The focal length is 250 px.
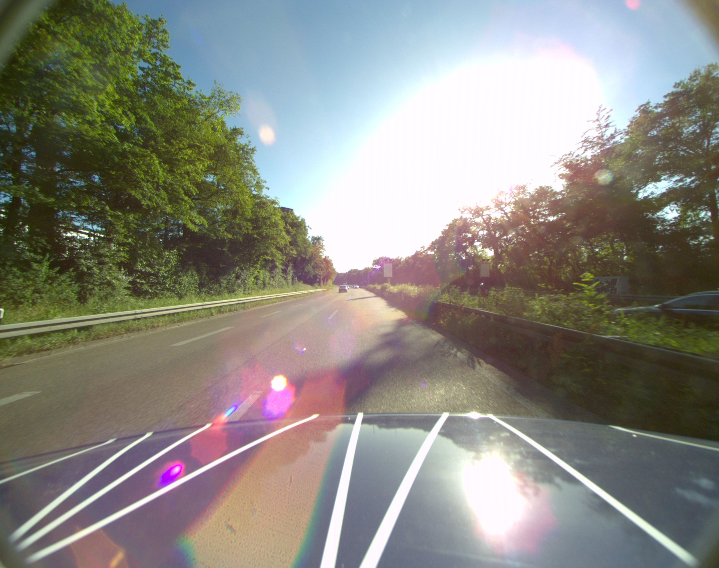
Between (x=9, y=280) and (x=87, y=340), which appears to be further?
(x=9, y=280)

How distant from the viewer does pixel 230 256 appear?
69.4 ft

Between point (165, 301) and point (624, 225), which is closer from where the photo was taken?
point (165, 301)

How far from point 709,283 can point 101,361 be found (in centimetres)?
2788

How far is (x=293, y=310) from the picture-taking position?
17634 millimetres

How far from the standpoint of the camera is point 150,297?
1472cm

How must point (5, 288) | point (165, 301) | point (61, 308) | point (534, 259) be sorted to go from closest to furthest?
point (5, 288) < point (61, 308) < point (165, 301) < point (534, 259)

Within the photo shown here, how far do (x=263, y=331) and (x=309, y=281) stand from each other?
55.5 metres

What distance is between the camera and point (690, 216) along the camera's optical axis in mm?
23662

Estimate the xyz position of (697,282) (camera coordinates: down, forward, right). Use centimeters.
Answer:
(-28, 1509, 2010)

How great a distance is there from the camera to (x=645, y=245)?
64.8ft

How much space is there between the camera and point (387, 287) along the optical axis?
107ft

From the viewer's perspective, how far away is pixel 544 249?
79.8 feet

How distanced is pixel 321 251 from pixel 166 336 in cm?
5535

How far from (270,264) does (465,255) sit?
35.0 metres

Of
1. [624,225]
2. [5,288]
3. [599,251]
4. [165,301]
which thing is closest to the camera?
[5,288]

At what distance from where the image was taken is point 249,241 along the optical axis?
84.7 feet

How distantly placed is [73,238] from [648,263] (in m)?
34.7

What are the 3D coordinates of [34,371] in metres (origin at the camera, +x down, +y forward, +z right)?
(1.85, 5.51, -7.12)

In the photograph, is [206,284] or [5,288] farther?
[206,284]

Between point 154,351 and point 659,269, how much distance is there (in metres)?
28.4

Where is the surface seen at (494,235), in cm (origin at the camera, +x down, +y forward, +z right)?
(-708, 3446, 1823)

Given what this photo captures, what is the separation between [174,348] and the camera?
733 centimetres
